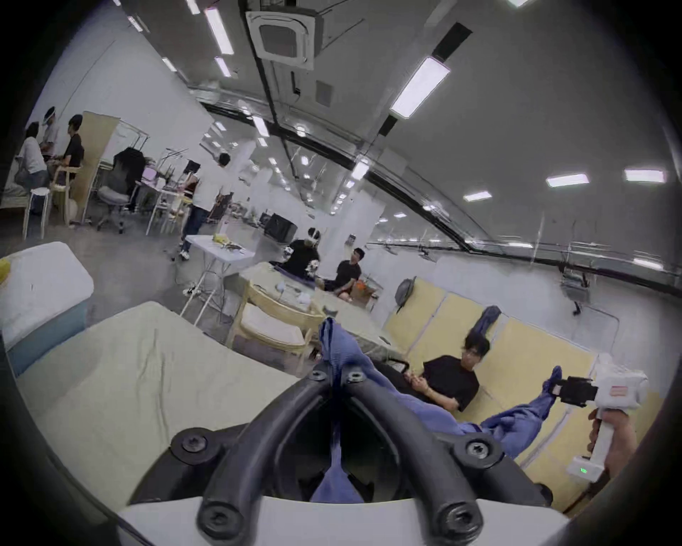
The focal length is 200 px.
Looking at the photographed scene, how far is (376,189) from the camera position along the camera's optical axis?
636.4 centimetres

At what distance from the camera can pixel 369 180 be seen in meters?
5.836

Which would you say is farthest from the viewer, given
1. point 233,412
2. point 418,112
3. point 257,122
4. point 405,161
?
point 405,161

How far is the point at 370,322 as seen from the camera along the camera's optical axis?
272.2cm

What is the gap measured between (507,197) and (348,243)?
530.4 cm

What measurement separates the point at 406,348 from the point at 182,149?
6809 millimetres

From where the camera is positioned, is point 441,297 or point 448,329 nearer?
point 448,329

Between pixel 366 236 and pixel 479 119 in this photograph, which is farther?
pixel 366 236

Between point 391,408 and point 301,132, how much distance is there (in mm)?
7020

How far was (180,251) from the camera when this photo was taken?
2518 mm

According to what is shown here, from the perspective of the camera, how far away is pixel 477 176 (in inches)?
182.95

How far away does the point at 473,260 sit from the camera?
7276mm

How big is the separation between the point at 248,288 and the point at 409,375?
1.244m

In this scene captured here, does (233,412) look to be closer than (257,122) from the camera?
Yes

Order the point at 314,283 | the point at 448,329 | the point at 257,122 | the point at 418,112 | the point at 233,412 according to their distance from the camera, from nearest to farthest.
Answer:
the point at 233,412 < the point at 448,329 < the point at 314,283 < the point at 418,112 < the point at 257,122

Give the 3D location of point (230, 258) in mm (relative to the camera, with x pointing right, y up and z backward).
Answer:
(-823, 117, -1357)

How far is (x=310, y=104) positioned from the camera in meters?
5.180

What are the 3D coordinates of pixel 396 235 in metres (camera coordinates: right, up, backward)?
(2.365, 1.661, -8.323)

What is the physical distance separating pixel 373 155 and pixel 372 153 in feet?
0.276

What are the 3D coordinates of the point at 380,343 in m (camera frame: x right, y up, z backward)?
(0.415, -0.734, -2.042)

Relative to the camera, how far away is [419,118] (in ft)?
12.980

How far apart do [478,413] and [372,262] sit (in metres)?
7.023

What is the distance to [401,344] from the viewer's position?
2.655m
